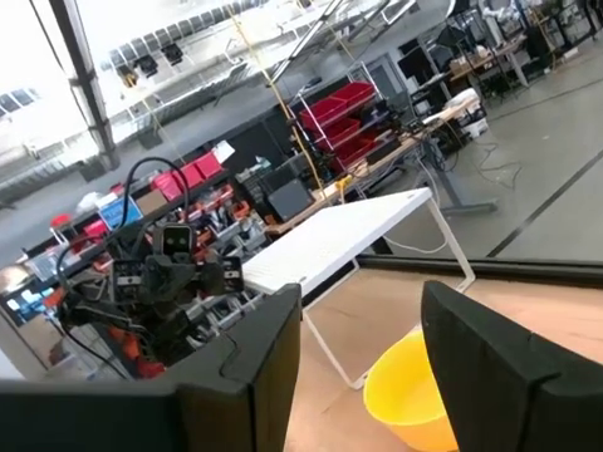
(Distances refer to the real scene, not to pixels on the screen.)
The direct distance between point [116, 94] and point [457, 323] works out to 445.6 cm.
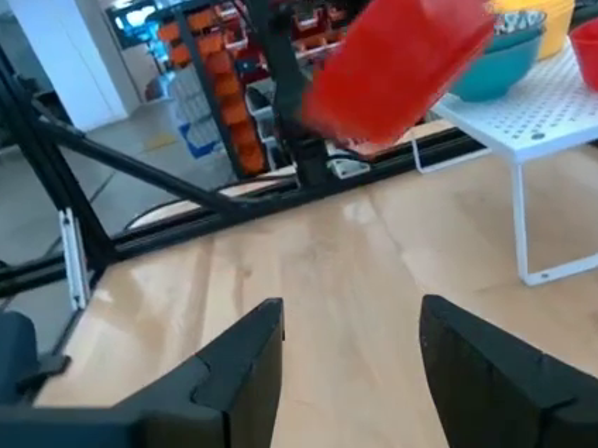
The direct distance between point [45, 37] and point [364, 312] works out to 538.1 cm.
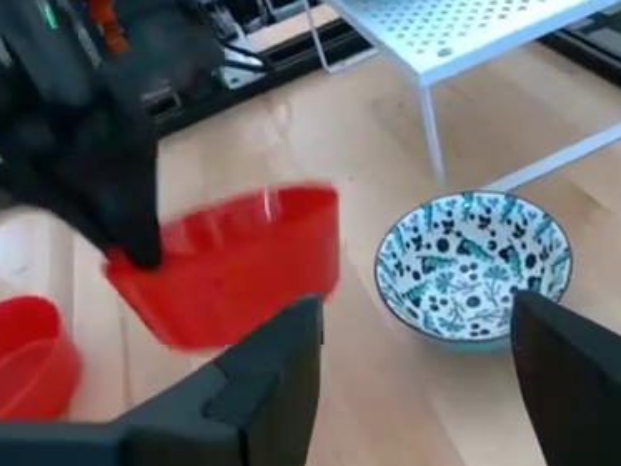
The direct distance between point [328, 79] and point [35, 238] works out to 36.8 cm.
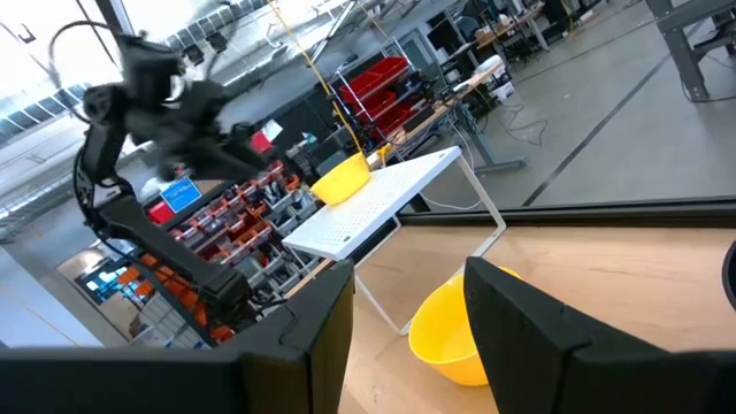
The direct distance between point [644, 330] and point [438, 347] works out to 17.7 cm.
